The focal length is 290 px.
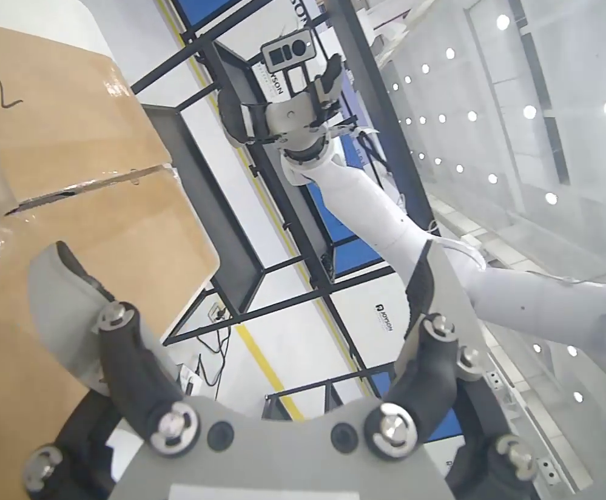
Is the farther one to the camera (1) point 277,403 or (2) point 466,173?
(2) point 466,173

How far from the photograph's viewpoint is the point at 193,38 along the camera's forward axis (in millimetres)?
2567

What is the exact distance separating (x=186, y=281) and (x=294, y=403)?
6.798ft

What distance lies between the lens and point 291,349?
2317mm

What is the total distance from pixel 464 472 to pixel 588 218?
5668 millimetres

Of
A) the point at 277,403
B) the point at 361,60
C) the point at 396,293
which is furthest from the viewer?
the point at 396,293

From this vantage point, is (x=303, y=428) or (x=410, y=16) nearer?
(x=303, y=428)

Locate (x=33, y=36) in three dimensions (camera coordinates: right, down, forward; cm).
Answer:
(-19.8, -15.6, 17.7)

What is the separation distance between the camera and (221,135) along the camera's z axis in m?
2.629

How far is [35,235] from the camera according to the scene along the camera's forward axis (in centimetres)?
14.4

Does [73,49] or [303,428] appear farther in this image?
[73,49]

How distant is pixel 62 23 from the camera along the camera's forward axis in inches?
15.99

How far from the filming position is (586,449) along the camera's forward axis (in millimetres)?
3714

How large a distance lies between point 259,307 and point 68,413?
2.019 m

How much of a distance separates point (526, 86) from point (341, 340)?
4411 millimetres

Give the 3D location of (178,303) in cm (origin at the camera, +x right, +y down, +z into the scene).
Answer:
(-10.9, 4.7, 25.0)

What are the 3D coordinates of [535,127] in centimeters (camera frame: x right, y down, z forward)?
(342.9, -178.6, 418.7)

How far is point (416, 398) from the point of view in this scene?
2.60 inches

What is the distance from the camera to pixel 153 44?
198.3cm

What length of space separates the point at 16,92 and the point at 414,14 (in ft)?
19.656

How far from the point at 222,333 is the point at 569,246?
528.8 centimetres

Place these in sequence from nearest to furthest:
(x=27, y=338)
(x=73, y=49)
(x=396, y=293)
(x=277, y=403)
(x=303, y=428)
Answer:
1. (x=303, y=428)
2. (x=27, y=338)
3. (x=73, y=49)
4. (x=277, y=403)
5. (x=396, y=293)

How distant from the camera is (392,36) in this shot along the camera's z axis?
4767 millimetres
